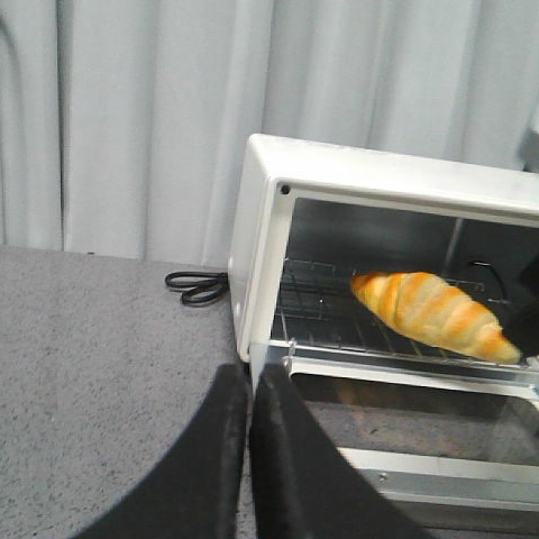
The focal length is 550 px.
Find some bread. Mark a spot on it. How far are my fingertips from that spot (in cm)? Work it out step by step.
Where the fingertips would meet: at (251, 404), depth ≈ 11.6 cm
Bread: at (426, 309), depth ≈ 47.2 cm
Ahead = object depth - fingertip depth = 47.2 - 11.6 = 35.6 cm
Right of the fingertips ≈ 14.7 cm
Down from the fingertips ≈ 2.0 cm
Straight-line distance = √(ahead² + right² + down²) = √(35.6² + 14.7² + 2.0²) = 38.6 cm
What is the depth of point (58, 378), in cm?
48.2
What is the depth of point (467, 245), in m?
0.679
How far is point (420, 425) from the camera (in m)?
0.496
